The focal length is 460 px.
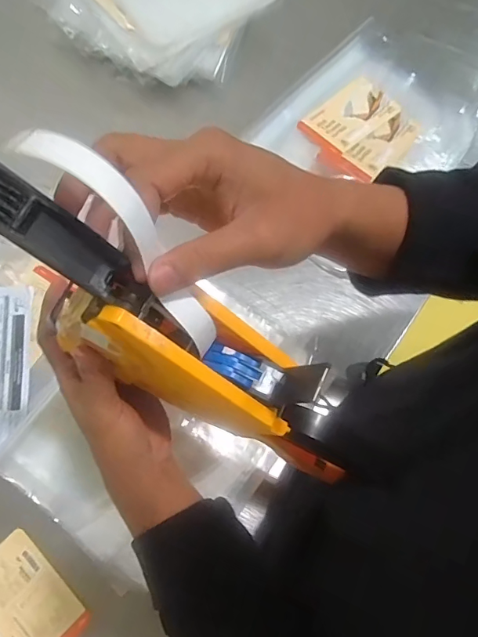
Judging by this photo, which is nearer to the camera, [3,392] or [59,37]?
[3,392]

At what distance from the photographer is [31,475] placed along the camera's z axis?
0.49m

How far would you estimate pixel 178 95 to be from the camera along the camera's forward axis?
0.71 meters

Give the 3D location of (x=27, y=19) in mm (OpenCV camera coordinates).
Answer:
(-314, -433, 711)

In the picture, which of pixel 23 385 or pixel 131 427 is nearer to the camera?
pixel 131 427

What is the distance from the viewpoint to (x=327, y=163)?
0.65 meters

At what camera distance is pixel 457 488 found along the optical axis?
35.3 cm

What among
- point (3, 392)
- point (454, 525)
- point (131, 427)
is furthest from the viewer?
point (3, 392)

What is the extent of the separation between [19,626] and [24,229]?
0.46 metres

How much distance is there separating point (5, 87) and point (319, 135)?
469 mm

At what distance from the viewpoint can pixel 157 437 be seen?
342mm

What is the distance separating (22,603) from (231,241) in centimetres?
47.2

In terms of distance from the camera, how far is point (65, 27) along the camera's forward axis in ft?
2.30

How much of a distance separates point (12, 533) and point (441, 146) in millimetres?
732

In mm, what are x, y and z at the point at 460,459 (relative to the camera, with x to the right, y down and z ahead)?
(172, 113, 359)

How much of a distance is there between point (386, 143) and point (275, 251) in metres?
0.50

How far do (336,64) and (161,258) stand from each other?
61.3cm

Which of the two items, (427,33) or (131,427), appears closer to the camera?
(131,427)

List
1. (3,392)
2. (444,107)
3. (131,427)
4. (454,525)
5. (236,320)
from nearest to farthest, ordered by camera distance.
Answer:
(236,320), (131,427), (454,525), (3,392), (444,107)

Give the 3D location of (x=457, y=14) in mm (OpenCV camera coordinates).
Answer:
(344, -475, 795)

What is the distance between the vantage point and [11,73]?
0.71 meters

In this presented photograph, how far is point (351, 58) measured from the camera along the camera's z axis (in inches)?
28.03

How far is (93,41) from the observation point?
2.287 ft
